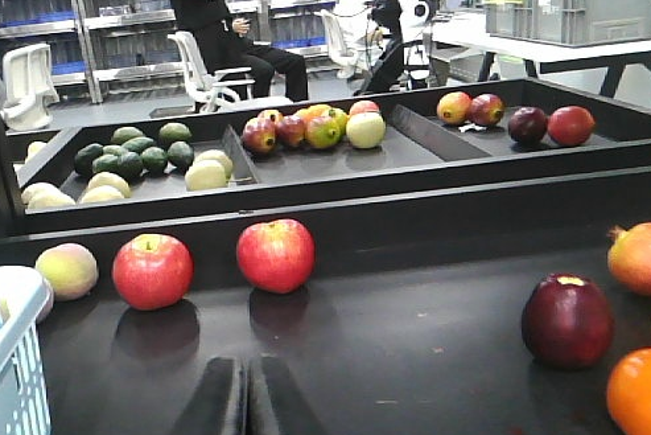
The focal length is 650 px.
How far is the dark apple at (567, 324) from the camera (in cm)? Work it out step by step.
Real span ~ 8.3 cm
Opposite edges: (567, 274), (567, 369)
Span in pixels = 369 - 274 = 95 px
Distance = focal length * real span / span in pixels = 650 * 8.3 / 95 = 56.8 cm
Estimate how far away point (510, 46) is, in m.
2.298
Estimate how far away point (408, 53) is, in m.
2.305
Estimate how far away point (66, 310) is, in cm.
83.3
